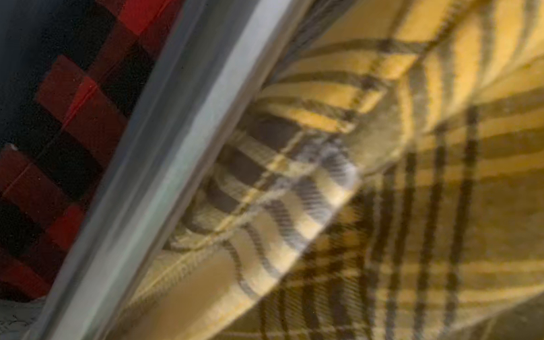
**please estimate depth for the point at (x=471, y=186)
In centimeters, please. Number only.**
12.2

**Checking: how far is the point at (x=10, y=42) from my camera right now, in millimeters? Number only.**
349

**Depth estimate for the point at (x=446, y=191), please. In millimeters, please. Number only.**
125

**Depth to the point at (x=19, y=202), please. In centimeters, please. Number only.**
30.7

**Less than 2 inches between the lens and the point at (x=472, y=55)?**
no

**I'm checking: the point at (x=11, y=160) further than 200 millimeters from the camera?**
yes

